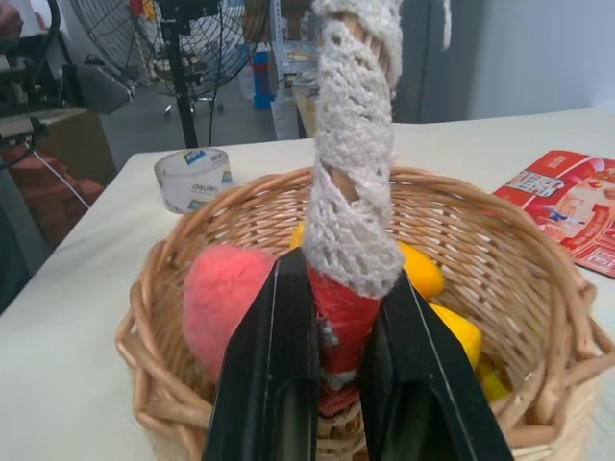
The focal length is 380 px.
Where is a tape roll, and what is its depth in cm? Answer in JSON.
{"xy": [192, 178], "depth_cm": 41.6}
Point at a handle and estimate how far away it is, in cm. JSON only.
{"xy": [342, 318], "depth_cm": 6.5}
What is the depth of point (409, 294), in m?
0.07
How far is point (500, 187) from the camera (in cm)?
44.5
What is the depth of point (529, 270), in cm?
19.5
